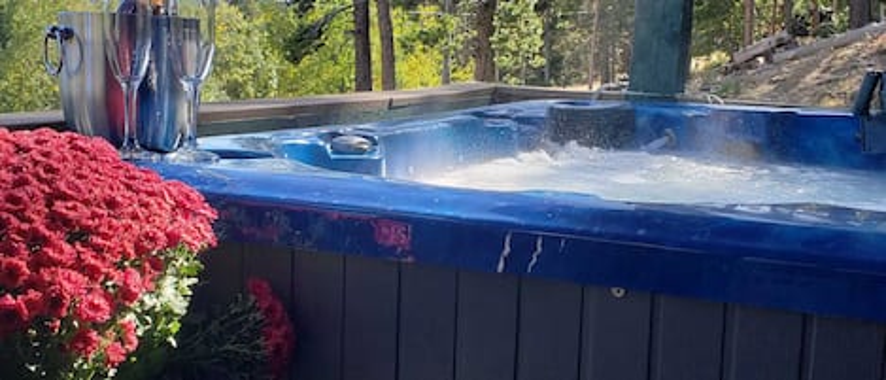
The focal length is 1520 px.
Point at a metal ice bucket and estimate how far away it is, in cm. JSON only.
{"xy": [104, 89], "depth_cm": 214.2}
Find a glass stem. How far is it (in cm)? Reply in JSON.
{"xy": [129, 118], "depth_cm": 217.2}
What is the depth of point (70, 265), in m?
1.617
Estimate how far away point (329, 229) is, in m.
1.837
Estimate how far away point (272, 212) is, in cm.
187.2
